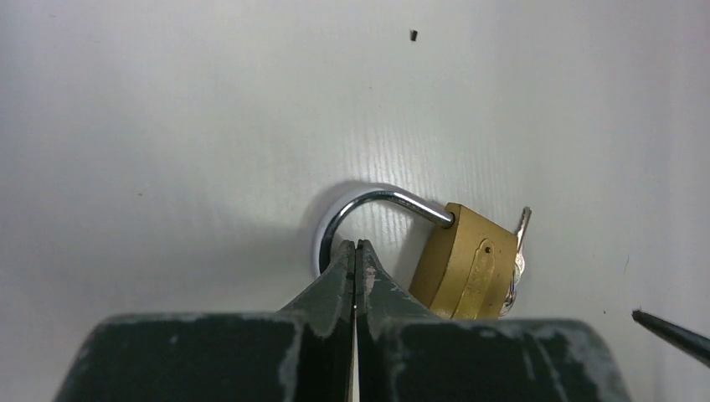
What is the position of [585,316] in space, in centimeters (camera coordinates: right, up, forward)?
(16.8, -8.6, 26.7)

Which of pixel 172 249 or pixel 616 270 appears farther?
pixel 616 270

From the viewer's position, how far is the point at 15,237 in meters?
0.098

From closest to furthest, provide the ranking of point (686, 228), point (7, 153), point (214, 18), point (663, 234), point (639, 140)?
point (7, 153) < point (214, 18) < point (639, 140) < point (663, 234) < point (686, 228)

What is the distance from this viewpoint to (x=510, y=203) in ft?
0.683

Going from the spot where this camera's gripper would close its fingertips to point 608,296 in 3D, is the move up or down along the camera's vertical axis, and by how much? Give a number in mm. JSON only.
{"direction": "down", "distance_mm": 56}

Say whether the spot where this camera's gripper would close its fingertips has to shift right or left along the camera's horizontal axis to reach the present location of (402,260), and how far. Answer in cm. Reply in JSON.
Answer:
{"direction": "right", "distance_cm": 2.1}

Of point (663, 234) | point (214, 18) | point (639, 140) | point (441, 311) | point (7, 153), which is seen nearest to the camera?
point (7, 153)

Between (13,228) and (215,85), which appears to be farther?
(215,85)

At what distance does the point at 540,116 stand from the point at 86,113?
0.220 metres

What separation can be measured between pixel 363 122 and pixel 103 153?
0.092 meters

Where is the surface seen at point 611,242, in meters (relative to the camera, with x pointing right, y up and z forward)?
(0.195, -0.031, 0.279)

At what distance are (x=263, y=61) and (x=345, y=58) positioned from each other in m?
0.034

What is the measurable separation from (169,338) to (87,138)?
0.100m

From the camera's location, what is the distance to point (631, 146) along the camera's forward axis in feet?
0.922

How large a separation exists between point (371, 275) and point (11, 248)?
0.324 ft

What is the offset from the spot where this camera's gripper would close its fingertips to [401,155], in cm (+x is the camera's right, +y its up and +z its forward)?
(2.0, 4.0, 1.5)

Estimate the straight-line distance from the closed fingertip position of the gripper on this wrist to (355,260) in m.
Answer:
0.028

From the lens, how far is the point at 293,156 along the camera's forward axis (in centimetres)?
13.8

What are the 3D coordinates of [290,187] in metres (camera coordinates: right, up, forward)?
(-0.027, 0.006, 0.138)

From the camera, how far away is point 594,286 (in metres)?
0.270

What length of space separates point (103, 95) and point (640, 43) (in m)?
0.346

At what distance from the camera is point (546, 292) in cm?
23.6

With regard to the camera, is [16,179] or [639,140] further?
[639,140]

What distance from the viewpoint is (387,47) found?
15.5 cm

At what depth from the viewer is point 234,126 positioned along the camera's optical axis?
12.5 centimetres

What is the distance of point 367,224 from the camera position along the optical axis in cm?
15.8
